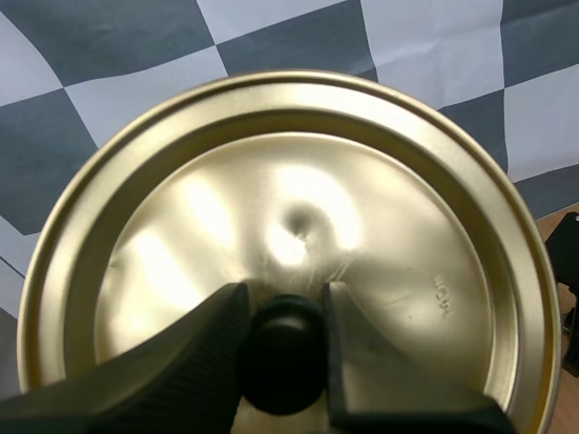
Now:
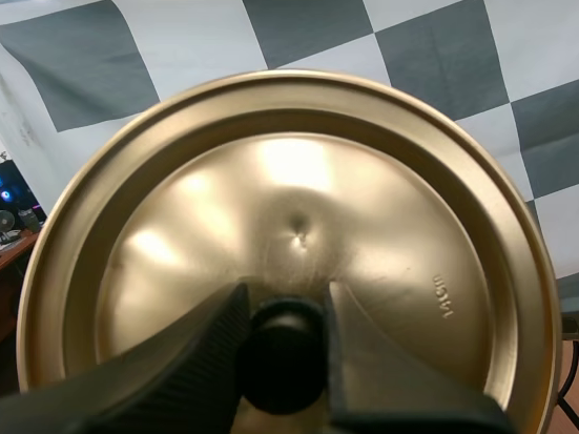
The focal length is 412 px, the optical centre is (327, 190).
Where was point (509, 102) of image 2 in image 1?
out of view
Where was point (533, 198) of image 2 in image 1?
[503, 86]
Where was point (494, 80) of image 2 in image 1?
out of view
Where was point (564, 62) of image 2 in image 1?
out of view
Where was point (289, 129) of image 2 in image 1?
moved
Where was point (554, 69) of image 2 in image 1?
out of view
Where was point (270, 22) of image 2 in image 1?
out of view
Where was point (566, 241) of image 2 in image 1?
[529, 137]
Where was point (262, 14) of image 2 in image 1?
out of view
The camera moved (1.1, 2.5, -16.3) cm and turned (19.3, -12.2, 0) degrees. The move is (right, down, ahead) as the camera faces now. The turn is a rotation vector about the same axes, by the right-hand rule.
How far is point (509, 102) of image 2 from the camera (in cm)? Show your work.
In image 1: out of view, so can't triangulate
Depth ≈ 60.6 cm
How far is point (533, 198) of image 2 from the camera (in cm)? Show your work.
In image 1: (503, 86)
Lens distortion: small
Without the rotation = (503, 86) rotated by (-19.3, 12.2, 0) degrees = (612, 224)
Shift in x = 612 − 533 = 79 px
Pixels from centre = 612 − 327 = 285 px
Depth = (focal length × move right − pixels from centre × move ahead) / shift = (412 × 1.1 − 285 × (-16.3)) / 79 = (453.2 − (-4645.5)) / 79 = 5098.7 / 79 = 64.5 cm
